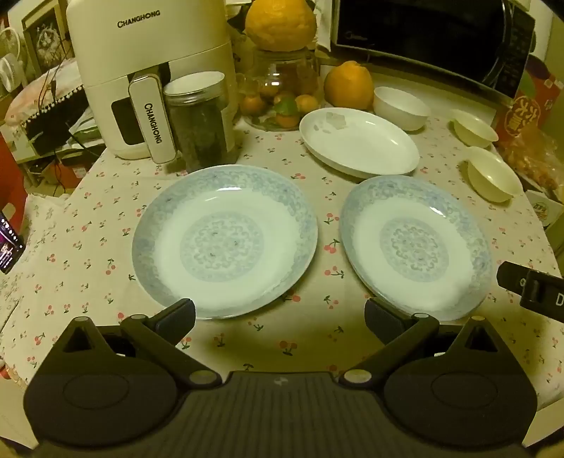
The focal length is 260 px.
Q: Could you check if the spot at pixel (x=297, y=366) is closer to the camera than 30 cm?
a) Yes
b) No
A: a
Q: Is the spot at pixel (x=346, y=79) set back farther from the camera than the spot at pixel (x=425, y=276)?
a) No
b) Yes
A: b
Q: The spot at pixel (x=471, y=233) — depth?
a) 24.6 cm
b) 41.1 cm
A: a
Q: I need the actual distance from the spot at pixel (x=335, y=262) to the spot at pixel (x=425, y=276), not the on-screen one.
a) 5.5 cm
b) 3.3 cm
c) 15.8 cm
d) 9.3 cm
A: d
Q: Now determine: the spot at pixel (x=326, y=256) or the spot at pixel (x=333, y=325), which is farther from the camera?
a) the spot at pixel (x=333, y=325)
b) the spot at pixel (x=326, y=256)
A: b
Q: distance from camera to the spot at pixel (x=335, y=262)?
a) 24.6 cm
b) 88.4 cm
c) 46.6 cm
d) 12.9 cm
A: a
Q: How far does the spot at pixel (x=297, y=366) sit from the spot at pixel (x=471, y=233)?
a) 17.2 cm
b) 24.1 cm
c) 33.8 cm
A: b
